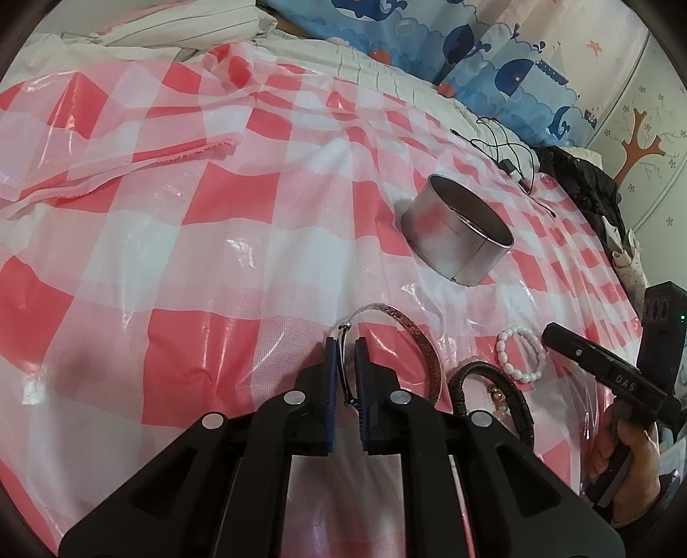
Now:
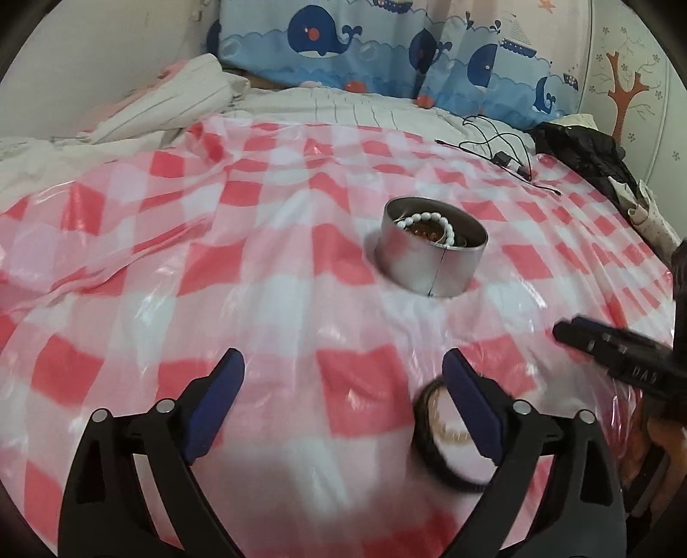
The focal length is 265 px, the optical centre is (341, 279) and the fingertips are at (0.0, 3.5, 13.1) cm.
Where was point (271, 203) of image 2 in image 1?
[305, 143]
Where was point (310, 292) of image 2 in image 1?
[354, 251]
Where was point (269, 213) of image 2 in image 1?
[303, 153]
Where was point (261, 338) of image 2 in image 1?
[298, 301]
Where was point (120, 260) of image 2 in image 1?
[115, 168]
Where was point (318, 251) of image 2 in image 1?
[363, 208]
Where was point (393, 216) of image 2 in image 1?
[438, 193]
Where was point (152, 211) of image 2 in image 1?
[161, 119]
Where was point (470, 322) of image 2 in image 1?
[486, 315]
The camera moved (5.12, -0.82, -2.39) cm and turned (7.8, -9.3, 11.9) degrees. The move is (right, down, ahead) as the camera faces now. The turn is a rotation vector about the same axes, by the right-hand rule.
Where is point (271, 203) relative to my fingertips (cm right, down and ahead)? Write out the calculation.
Match in image 1: (305, 143)
Lens distortion: noticeable, but triangulation still works here
Corrected for the turn = (305, 143) rotated by (-7.8, 9.3, -11.9) degrees = (327, 193)
Shift in x = 327 − 271 = 56 px
Pixels from centre = 327 − 341 = -14 px
Depth = (focal length × move right − pixels from centre × move ahead) / shift = (265 × 5.12 − (-14) × (-2.39)) / 56 = (1356.8 − 33.46) / 56 = 1323.34 / 56 = 23.6 cm
Right of the camera ≈ -6.5 cm
Down from the camera ≈ -7.1 cm
Offset = (right, down, depth) − fingertips = (-6.5, -7.1, 23.6) − (0.0, 3.5, 13.1) = (-6.5, -10.6, 10.5) cm
Is that point where the fingertips would close? no
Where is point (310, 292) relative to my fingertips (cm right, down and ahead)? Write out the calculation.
Match in image 1: (354, 251)
Lens distortion: small
Corrected for the turn = (354, 251) rotated by (-7.8, 9.3, -11.9) degrees = (395, 280)
Shift in x = 395 − 310 = 85 px
Pixels from centre = 395 − 341 = 54 px
Depth = (focal length × move right − pixels from centre × move ahead) / shift = (265 × 5.12 − 54 × (-2.39)) / 85 = (1356.8 − (-129.06)) / 85 = 1485.86 / 85 = 17.5 cm
Right of the camera = (x − centre x) × depth / focal length = (310 − 341) × 17.5 / 265 = -2.0 cm
Down from the camera = (y − centre y) × depth / focal length = (292 − 279) × 17.5 / 265 = 0.9 cm
Offset = (right, down, depth) − fingertips = (-2.0, 0.9, 17.5) − (0.0, 3.5, 13.1) = (-2.0, -2.6, 4.4) cm
Is that point where the fingertips would close? no
